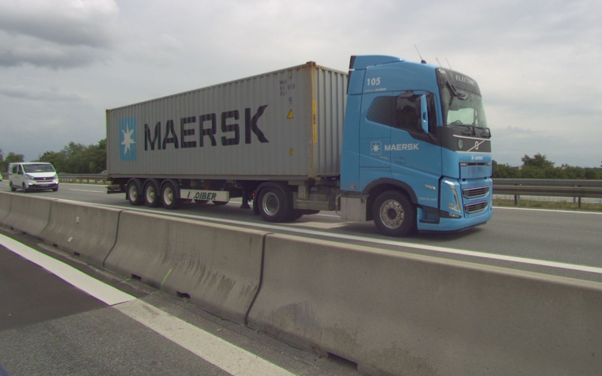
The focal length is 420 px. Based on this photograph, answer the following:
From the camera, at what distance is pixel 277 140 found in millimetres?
11825

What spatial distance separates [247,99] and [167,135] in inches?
181

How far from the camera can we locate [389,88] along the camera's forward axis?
31.8ft

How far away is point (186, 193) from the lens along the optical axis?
14.2 metres

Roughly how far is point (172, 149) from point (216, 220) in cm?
432

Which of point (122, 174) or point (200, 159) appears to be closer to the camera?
point (200, 159)

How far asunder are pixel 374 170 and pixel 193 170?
6.99 metres

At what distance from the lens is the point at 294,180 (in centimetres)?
1058

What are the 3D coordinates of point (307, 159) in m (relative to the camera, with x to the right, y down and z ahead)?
(0.17, -0.68, 10.26)

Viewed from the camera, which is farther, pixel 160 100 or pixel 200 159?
pixel 160 100

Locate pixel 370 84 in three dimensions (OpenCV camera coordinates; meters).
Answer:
(1.56, -2.28, 9.21)

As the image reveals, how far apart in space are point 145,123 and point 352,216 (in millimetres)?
10176

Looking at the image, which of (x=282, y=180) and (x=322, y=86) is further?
(x=282, y=180)

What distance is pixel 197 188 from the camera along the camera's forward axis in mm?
14712

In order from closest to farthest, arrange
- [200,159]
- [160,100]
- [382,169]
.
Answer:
[382,169] < [200,159] < [160,100]

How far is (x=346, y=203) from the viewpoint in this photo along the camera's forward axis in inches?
373

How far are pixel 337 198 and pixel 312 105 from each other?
92.5 inches

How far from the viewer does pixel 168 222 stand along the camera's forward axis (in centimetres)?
1158

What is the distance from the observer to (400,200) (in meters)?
9.86

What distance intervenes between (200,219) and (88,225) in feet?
16.3

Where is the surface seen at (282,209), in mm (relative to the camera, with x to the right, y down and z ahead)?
(-478, 530, 10863)

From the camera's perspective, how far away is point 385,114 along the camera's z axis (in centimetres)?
1127

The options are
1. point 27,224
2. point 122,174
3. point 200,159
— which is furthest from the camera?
point 122,174
